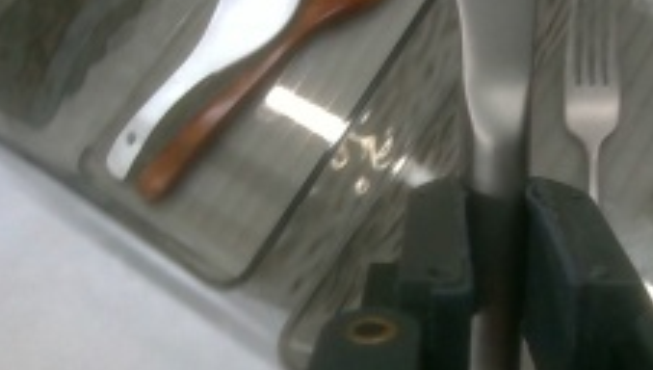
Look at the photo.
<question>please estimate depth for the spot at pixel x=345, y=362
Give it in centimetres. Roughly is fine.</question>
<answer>About 6 cm.</answer>
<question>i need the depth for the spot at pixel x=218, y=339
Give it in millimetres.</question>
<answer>About 283 mm.</answer>
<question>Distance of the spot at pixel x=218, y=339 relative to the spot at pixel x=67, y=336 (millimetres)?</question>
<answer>About 72 mm.</answer>
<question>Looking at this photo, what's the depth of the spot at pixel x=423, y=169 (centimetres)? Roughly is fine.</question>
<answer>About 21 cm.</answer>
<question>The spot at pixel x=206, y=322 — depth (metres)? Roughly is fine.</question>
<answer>About 0.29 m.</answer>
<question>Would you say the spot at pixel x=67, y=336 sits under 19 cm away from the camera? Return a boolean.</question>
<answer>False</answer>
